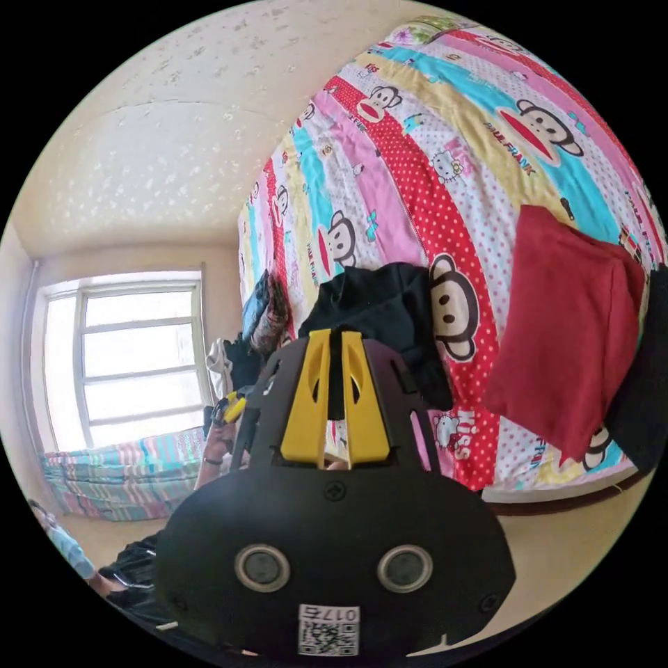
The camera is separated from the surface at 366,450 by 2.4 in.
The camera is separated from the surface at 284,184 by 30.2 in.
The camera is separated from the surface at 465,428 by 12.0 in.
